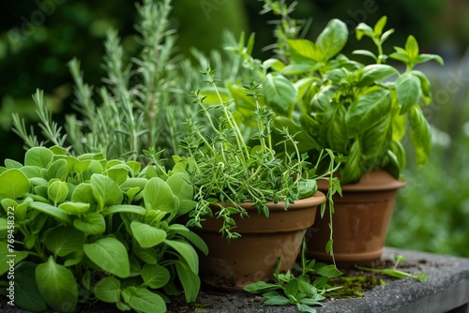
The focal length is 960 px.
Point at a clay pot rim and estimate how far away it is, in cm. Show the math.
Location: (281, 204)
Opposite edges: (219, 203), (325, 200)
Apparent size = sqrt((325 - 219)^2 + (203 - 200)^2) = 106 px
Actual size ≈ 12.2 cm
Depth = focal length * actual size / apparent size = 960 * 12.2 / 106 = 110.5 cm
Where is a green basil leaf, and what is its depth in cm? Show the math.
Location: (420, 135)
Opposite edges: (416, 106), (424, 164)
Apparent size = sqrt((424 - 416)^2 + (164 - 106)^2) = 59 px
Actual size ≈ 7.9 cm
Depth = focal length * actual size / apparent size = 960 * 7.9 / 59 = 128.5 cm
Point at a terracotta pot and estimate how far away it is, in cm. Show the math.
Location: (255, 244)
Opposite edges: (199, 275), (325, 200)
Apparent size = sqrt((325 - 199)^2 + (275 - 200)^2) = 147 px
Actual size ≈ 17.0 cm
Depth = focal length * actual size / apparent size = 960 * 17.0 / 147 = 111.0 cm
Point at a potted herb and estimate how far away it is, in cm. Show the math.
Location: (248, 193)
Opposite edges: (208, 67), (261, 279)
Apparent size = sqrt((261 - 208)^2 + (279 - 67)^2) = 219 px
Actual size ≈ 25.1 cm
Depth = focal length * actual size / apparent size = 960 * 25.1 / 219 = 110.0 cm
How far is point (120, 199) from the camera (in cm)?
104.2
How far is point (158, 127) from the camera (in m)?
1.403
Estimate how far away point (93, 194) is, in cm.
102.6
